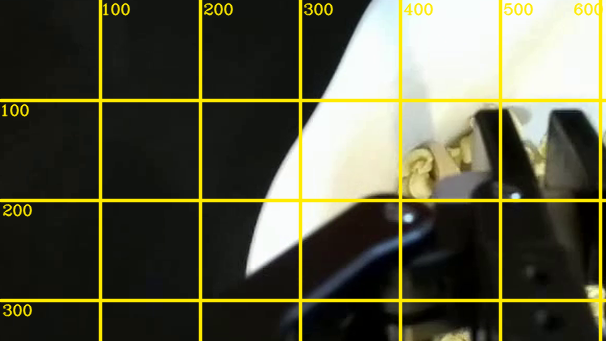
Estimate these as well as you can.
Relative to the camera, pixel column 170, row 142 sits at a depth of 19.9 in.
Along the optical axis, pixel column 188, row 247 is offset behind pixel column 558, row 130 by 14.2 in.
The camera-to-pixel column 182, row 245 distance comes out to 20.4 in.
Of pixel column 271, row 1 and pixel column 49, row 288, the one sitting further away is pixel column 49, row 288.
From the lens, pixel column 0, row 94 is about 20.7 in away.
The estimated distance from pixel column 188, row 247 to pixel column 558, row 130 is 15.2 in.
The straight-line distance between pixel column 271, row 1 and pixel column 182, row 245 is 6.7 in.
